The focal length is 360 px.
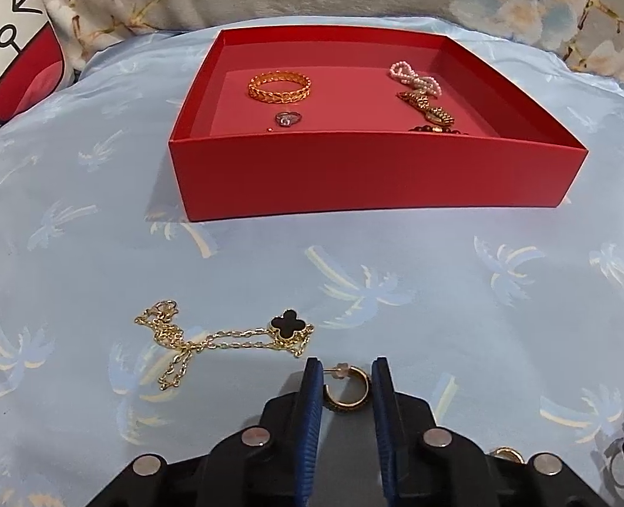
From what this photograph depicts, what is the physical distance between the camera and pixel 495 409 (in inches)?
4.61

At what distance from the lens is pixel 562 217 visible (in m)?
0.203

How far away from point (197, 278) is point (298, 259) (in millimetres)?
48

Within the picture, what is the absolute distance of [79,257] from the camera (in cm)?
16.7

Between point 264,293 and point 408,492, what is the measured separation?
107 millimetres

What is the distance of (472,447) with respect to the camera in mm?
67

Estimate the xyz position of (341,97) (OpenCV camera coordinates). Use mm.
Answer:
(23, -138, 297)

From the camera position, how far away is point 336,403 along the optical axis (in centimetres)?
12.0

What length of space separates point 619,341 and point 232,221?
0.712 ft

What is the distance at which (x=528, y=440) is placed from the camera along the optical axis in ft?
0.349

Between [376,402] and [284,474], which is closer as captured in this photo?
[284,474]

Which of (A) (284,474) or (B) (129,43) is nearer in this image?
(A) (284,474)

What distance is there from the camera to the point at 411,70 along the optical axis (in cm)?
32.4

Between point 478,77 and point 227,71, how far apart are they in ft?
0.822

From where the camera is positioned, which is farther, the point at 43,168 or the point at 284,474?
the point at 43,168

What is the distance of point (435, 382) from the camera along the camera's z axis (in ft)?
0.414

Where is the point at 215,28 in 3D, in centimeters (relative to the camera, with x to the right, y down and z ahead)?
(-13.9, -30.8, 41.4)

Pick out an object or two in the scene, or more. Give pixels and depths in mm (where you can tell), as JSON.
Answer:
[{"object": "small ring", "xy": [288, 117]}, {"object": "gold hoop earring", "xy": [346, 396]}, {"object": "black clover", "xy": [289, 323], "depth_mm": 143}, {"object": "gold bangle", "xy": [280, 87]}, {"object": "red tray", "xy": [375, 181], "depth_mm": 180}]
